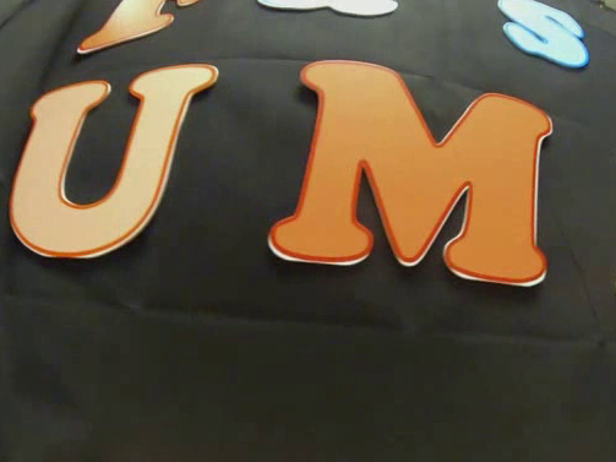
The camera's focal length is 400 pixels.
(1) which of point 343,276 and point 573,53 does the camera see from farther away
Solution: point 573,53
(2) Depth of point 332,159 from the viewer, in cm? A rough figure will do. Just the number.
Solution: 49
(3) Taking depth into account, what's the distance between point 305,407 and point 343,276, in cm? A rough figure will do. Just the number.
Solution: 19
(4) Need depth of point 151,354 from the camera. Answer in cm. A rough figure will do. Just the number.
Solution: 43
